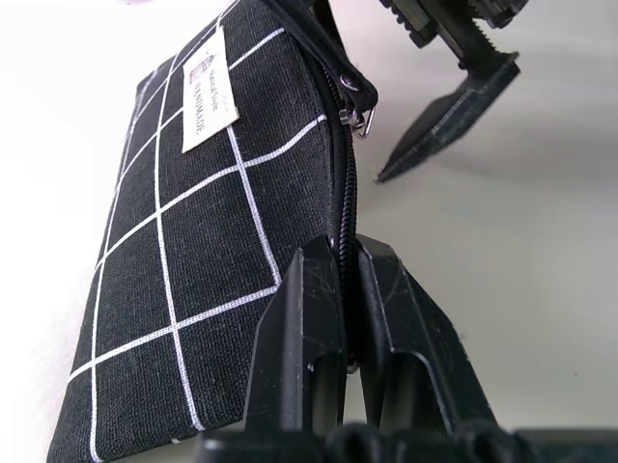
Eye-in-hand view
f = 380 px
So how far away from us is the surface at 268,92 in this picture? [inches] In this image, the depth of the surface at 268,92 is roughly 6 in.
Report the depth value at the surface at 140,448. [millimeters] The surface at 140,448 appears at a camera distance of 117 mm.
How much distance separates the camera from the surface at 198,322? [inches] The range from the camera to the surface at 198,322 is 5 in.
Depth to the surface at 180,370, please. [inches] Looking through the camera, the surface at 180,370 is about 5 in away.
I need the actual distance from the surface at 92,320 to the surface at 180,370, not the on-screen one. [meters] The surface at 92,320 and the surface at 180,370 sit about 0.06 m from each other.
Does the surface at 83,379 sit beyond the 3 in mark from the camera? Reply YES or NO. YES.
